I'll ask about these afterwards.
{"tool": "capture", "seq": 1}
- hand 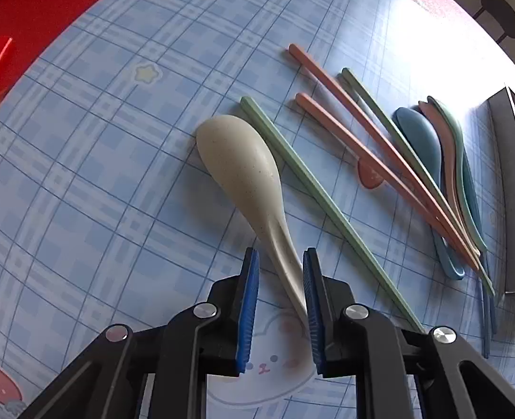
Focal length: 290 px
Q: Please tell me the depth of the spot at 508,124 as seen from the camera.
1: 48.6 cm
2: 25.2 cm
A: 2
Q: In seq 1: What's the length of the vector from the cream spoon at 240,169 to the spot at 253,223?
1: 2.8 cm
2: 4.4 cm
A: 1
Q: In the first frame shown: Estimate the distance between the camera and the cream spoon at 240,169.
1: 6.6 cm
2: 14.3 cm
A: 2
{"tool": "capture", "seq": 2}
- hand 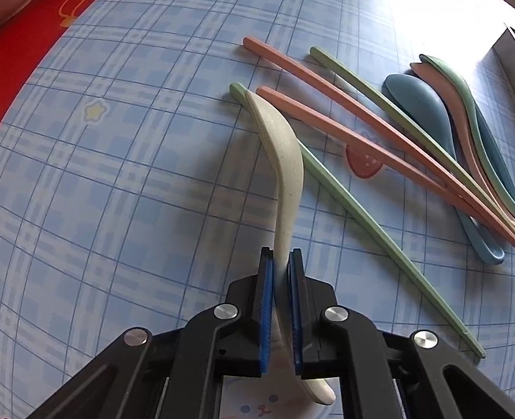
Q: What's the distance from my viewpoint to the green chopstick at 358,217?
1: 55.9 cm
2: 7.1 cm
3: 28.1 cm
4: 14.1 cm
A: 4
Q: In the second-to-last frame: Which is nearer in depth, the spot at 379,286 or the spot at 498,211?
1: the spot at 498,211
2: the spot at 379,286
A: 2
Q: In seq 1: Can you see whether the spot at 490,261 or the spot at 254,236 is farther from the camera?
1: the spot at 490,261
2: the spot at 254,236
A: 1
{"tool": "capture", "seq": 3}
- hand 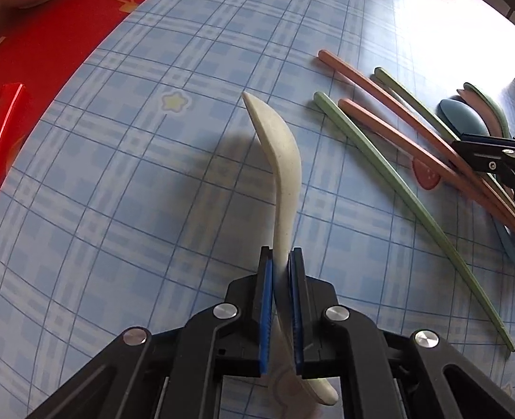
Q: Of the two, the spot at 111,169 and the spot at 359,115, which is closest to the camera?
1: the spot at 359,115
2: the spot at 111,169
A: 2
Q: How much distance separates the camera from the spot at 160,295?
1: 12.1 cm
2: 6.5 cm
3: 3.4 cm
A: 1
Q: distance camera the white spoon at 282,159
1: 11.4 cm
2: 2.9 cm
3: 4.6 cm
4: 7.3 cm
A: 1
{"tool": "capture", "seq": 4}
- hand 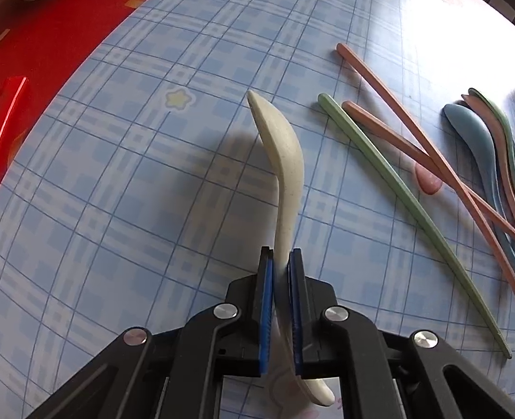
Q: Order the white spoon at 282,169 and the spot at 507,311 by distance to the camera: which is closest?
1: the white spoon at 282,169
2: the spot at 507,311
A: 1
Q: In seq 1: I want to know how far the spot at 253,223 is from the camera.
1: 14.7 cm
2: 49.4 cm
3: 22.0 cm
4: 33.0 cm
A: 1
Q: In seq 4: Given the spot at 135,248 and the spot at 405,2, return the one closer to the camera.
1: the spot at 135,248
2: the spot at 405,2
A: 1
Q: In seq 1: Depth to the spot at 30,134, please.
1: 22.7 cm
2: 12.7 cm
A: 2
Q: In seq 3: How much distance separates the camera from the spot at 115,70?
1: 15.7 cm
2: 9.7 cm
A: 1
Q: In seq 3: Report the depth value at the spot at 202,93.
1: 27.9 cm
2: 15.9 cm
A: 2
